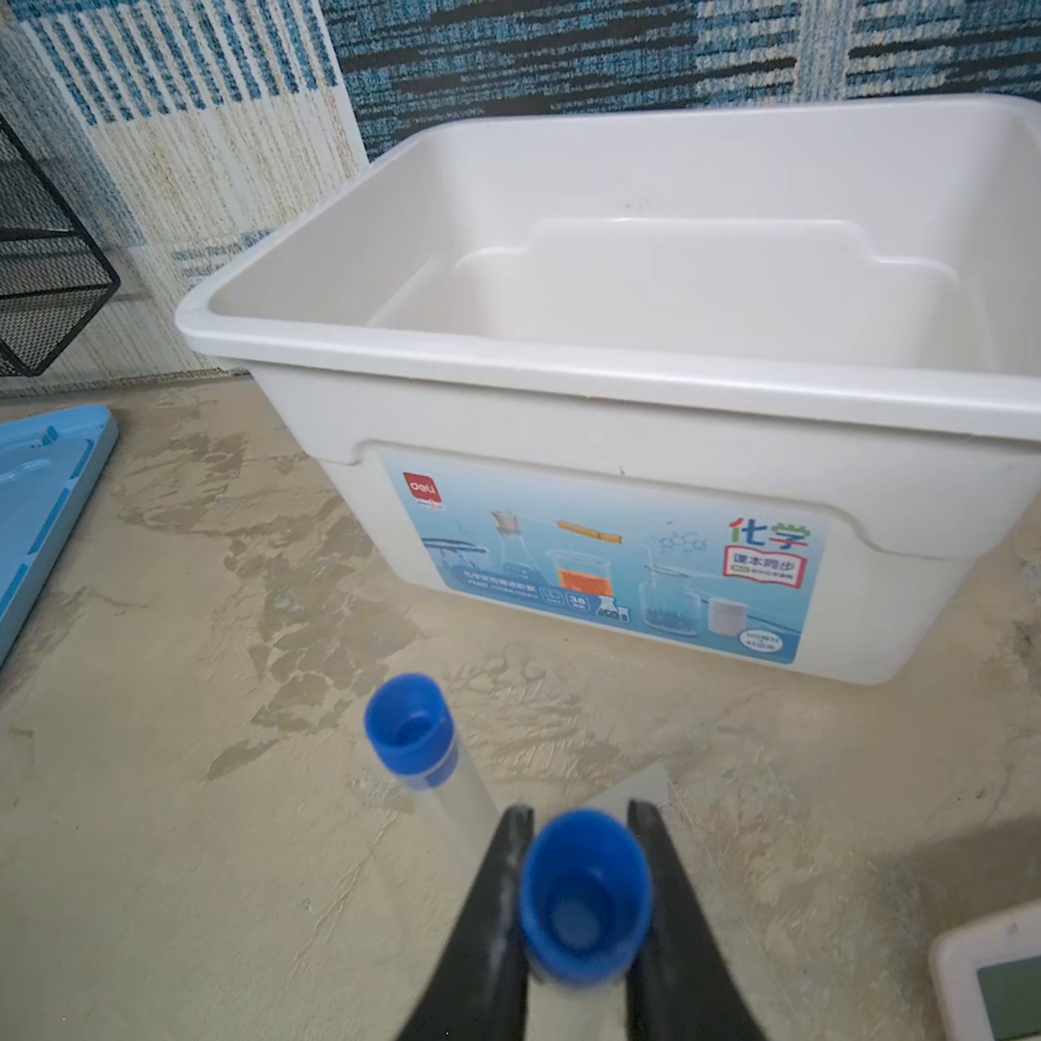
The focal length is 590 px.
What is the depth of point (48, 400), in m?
0.566
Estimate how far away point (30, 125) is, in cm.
44.8
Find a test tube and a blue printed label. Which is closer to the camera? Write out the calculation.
Test tube: at (585, 880), depth ≈ 7.5 cm
Blue printed label: at (690, 569), depth ≈ 23.8 cm
Depths: 7.5 < 23.8
Closer to the camera: test tube
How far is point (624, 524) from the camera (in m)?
0.230
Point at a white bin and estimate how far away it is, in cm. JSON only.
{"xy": [684, 374], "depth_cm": 15.9}
